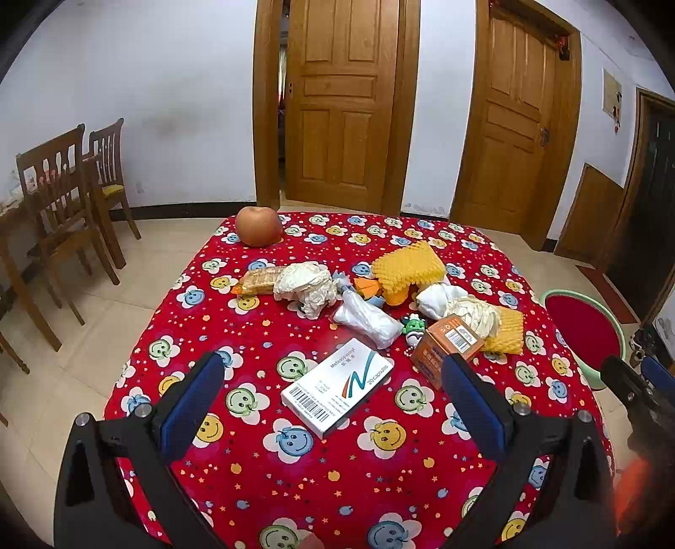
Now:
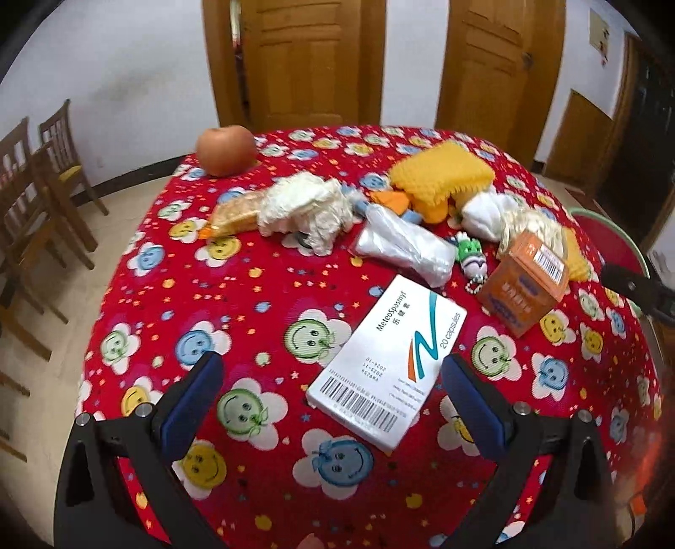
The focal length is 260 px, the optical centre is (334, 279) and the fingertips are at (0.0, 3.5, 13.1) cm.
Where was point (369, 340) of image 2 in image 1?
[324, 371]
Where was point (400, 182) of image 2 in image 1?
[377, 273]
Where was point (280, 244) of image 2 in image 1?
[285, 307]
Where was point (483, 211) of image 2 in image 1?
[432, 299]
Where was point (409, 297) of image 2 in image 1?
[356, 351]
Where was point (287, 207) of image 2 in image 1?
[292, 285]
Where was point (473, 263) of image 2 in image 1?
[412, 336]
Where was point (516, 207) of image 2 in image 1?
[462, 296]
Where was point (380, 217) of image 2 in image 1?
[351, 299]
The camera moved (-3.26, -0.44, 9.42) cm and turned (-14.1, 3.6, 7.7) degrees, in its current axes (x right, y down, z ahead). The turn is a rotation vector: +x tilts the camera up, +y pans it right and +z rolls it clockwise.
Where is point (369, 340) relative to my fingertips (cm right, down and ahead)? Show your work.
Match in image 1: (324, 371)
Lens distortion: small
Without the rotation = (324, 371) rotated by (14.1, -3.6, -7.7) degrees = (316, 305)
Disparity in x = 316 - 369 = -53 px
Pixels from centre = 316 - 334 = -18 px
Depth = (focal length × move right - pixels from centre × move ahead) / disparity = (260 × (-3.26) - (-18) × 9.42) / (-53) = (-847.6 - (-169.56)) / (-53) = -678.04 / (-53) = 12.8 cm
Right of the camera = (x - centre x) × depth / focal length = (369 - 334) × 12.8 / 260 = 1.7 cm
Down from the camera = (y - centre y) × depth / focal length = (340 - 279) × 12.8 / 260 = 3.0 cm
From the fingertips = (right, down, depth) - fingertips = (1.7, 3.0, 12.8) - (0.0, 3.5, 13.1) = (1.7, -0.5, -0.3) cm
Is that point where the fingertips would close? yes
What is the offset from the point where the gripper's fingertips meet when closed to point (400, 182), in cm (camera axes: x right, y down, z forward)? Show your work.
Match in image 1: (377, 273)
Lens distortion: too large to triangulate
Depth ≈ 21.1 cm
Right of the camera ≈ 5.8 cm
Down from the camera ≈ -8.5 cm
From the fingertips = (right, down, depth) - fingertips = (5.8, -8.5, 21.1) - (0.0, 3.5, 13.1) = (5.8, -12.0, 8.0) cm
Is that point where the fingertips would close? no
